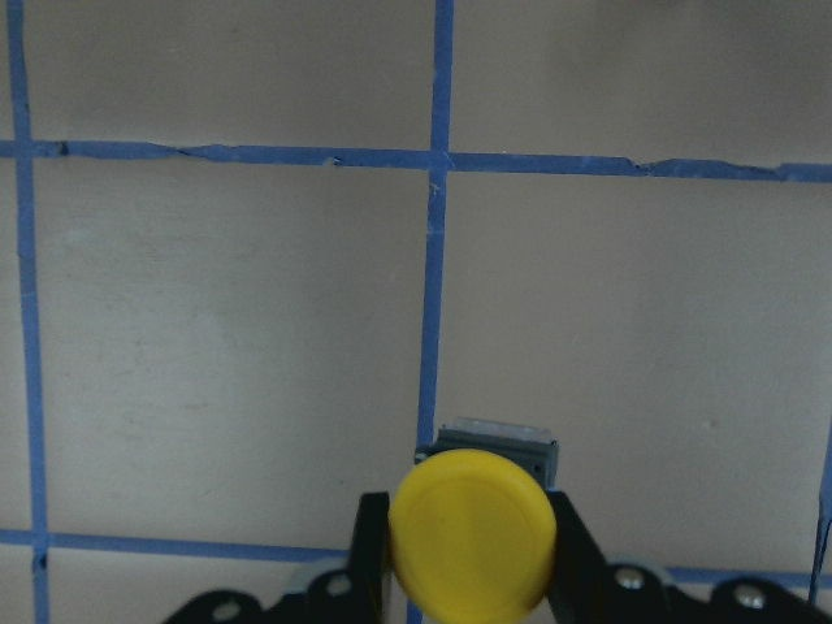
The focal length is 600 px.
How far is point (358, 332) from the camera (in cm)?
35.4
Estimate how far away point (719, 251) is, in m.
0.338
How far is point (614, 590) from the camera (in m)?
0.108
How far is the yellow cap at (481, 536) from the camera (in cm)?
13.6
